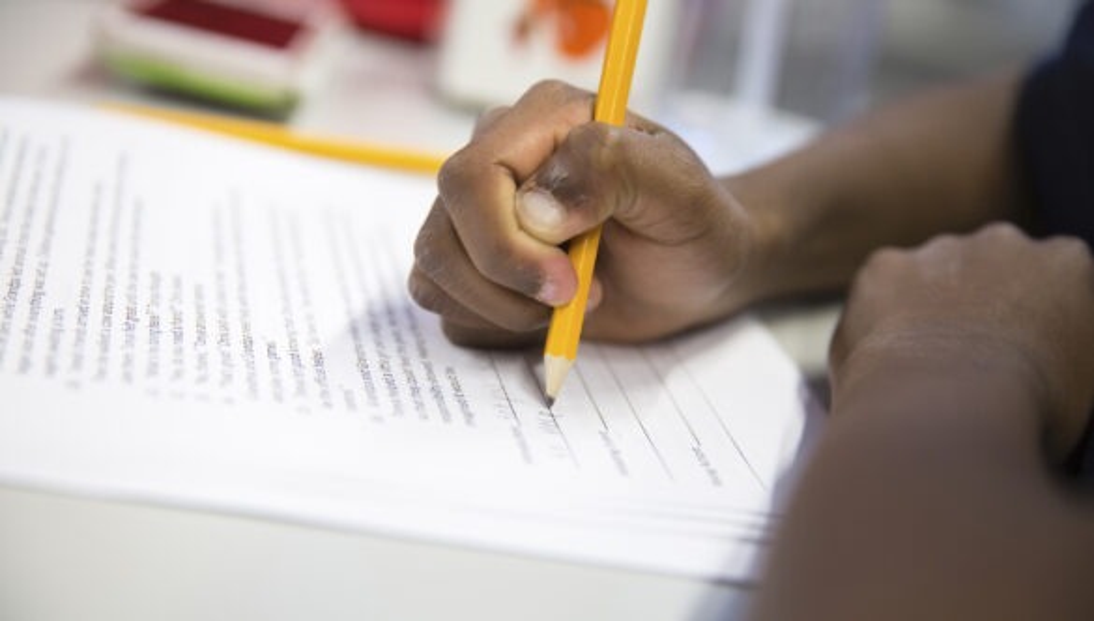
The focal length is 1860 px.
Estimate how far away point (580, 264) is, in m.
0.589
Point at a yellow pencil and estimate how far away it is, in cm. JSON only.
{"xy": [290, 137], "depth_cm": 75.9}
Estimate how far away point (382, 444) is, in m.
0.549
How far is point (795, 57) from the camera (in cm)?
105.9
